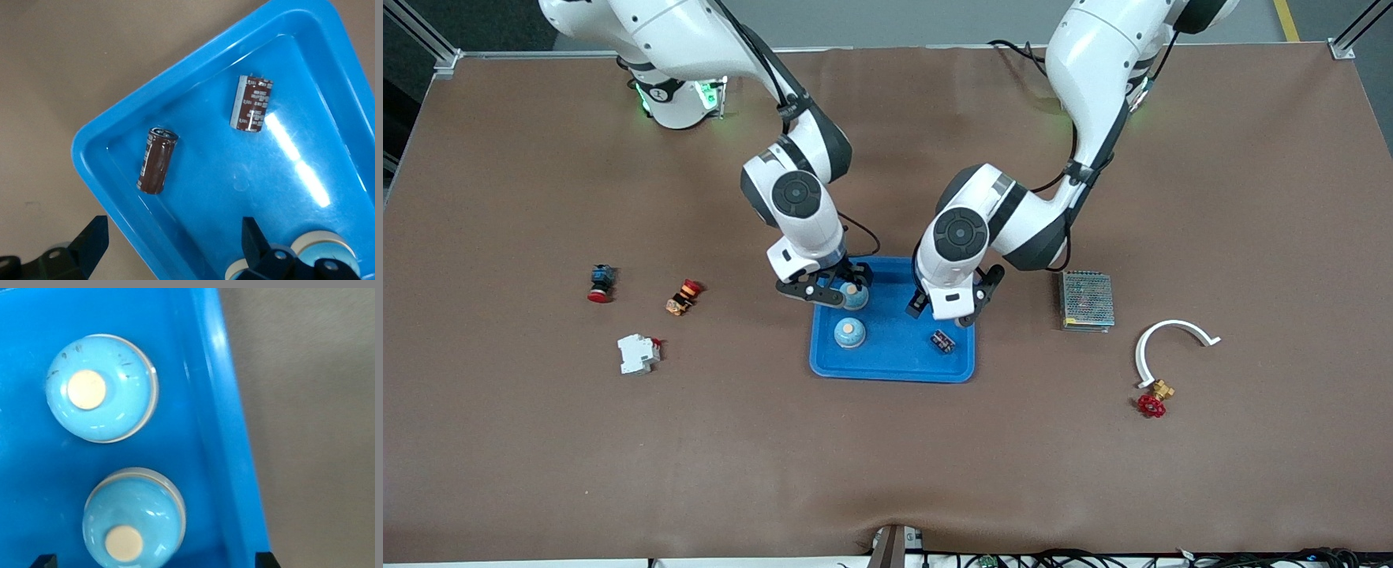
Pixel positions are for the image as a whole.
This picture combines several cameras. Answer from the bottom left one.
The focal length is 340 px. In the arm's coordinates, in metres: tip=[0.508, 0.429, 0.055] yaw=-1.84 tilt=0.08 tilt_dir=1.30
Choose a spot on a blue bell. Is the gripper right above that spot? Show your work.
Blue bell: pixel (132, 522)
Where the gripper would land: (162, 539)
Error right in the image: about -0.017 m
Error up in the image: about 0.011 m
Image right, in the arm's axes = (cos(yaw), sin(yaw)) = (cos(-1.84), sin(-1.84)) = (-0.266, -0.964)
Image up, in the arm's axes = (-sin(yaw), cos(yaw)) = (0.964, -0.266)
Move = error right * image right + error up * image up = -0.017 * (-0.266, -0.964) + 0.011 * (0.964, -0.266) = (0.015, 0.013) m
New position = tip + move = (0.508, 0.429) + (0.015, 0.013) = (0.523, 0.442) m
Distance to move = sqrt(0.015^2 + 0.013^2) = 0.01985 m
Lined up (within 0.02 m)? 0.01985 < 0.02, so yes
